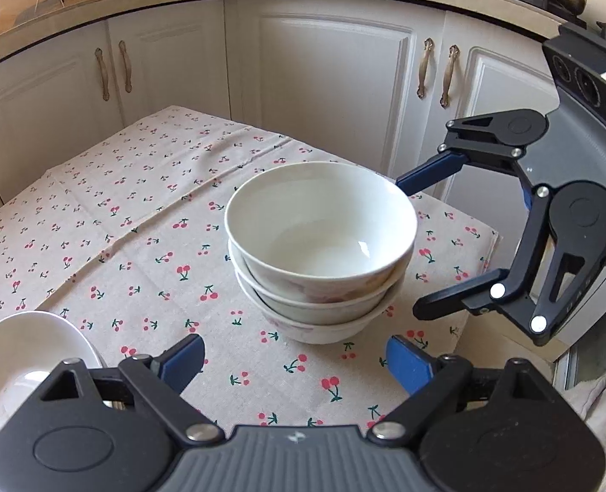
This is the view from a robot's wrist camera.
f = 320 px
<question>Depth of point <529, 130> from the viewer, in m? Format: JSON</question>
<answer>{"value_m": 0.16}</answer>
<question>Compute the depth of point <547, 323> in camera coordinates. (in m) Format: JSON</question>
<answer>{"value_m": 0.10}</answer>
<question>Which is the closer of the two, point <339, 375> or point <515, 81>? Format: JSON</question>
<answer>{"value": "point <339, 375>"}</answer>
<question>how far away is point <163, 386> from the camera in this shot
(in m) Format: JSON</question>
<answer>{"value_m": 0.08}</answer>
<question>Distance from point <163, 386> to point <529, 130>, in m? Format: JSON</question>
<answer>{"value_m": 0.23}</answer>
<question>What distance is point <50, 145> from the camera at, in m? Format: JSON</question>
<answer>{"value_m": 0.54}</answer>
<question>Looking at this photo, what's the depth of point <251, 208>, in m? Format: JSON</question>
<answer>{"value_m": 0.20}</answer>
